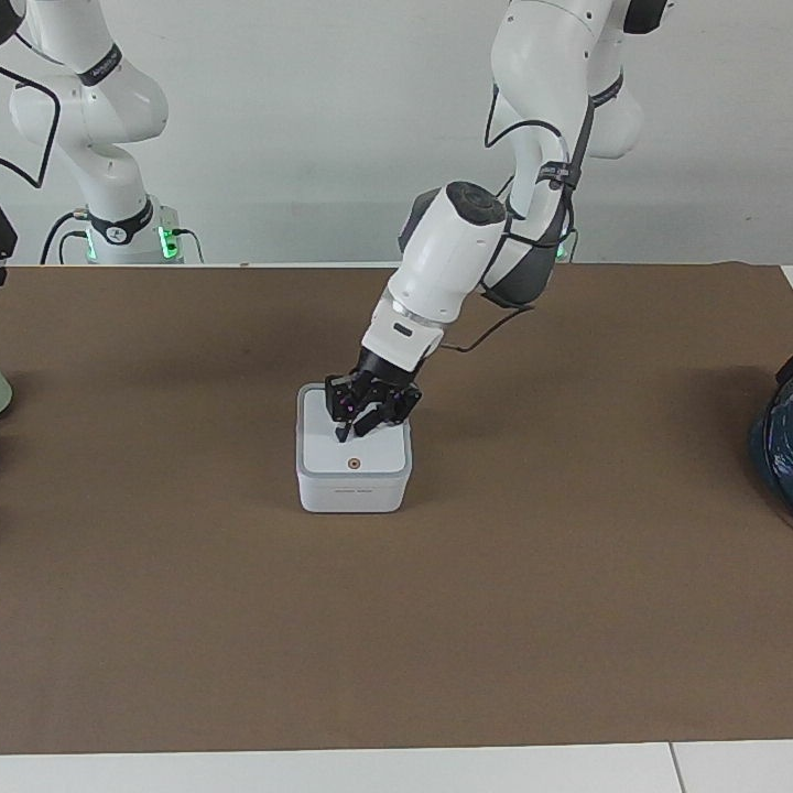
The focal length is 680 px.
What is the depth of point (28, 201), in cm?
186.9
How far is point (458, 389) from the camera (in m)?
1.085
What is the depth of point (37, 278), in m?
1.209
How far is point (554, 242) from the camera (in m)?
0.777
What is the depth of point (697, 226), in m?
2.047
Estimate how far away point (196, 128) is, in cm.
170.4
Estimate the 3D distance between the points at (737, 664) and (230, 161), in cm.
155.8
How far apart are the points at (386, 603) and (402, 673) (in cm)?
8.9
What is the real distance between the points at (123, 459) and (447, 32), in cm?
120.9
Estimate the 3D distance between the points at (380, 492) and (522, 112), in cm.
50.2
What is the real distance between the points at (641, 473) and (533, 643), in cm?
31.6
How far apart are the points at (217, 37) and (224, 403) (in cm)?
95.1
